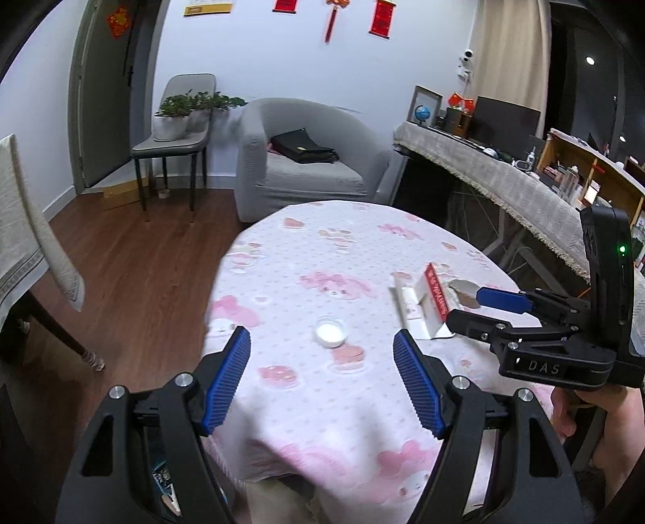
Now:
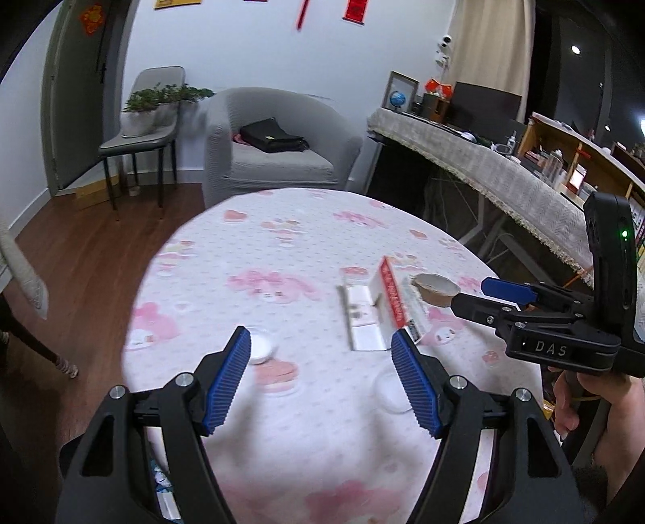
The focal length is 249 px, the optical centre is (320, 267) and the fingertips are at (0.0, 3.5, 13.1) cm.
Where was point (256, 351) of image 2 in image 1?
[331, 337]
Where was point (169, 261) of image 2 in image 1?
[241, 260]
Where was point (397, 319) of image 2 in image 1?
[441, 313]
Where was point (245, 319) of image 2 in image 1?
[318, 311]
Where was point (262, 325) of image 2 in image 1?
[334, 316]
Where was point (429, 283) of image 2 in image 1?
[461, 287]
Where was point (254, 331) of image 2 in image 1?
[328, 321]
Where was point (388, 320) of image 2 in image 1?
[433, 315]
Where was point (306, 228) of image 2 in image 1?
[357, 238]
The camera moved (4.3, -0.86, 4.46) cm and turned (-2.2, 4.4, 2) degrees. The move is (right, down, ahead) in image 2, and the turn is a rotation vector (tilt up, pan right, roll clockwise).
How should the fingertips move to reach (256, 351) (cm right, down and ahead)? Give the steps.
Same point in image 1: (331, 337)
Lens distortion: too large to triangulate
Depth ≈ 17.4 cm
Right of the camera ≈ -4.7 cm
Down from the camera ≈ 6.3 cm
From the fingertips = (right, down, depth) - fingertips = (-4.7, 6.3, 17.4) - (0.0, 3.5, 13.1) = (-4.7, 2.8, 4.3) cm
Would closing now pinch that exact spot? no
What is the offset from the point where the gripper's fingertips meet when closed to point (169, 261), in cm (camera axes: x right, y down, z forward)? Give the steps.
Same point in image 1: (241, 260)
Lens distortion: too large to triangulate
Depth ≈ 21.9 cm
Right of the camera ≈ -15.3 cm
Down from the camera ≈ -0.6 cm
From the fingertips = (right, down, depth) - fingertips = (-15.3, -0.6, 21.9) - (0.0, 3.5, 13.1) = (-15.3, -4.1, 8.8) cm
Would closing now pinch that exact spot? no
